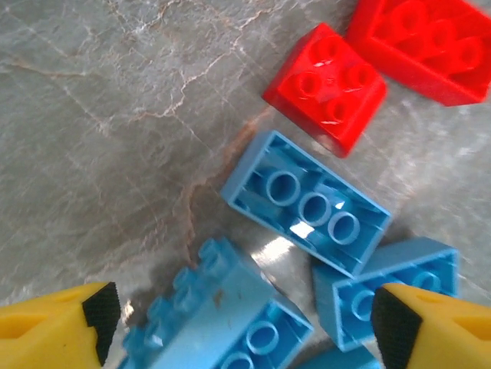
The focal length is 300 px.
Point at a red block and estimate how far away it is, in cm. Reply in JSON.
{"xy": [326, 88], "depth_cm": 11.6}
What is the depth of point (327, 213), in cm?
12.0
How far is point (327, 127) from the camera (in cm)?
11.9
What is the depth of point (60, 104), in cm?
11.1
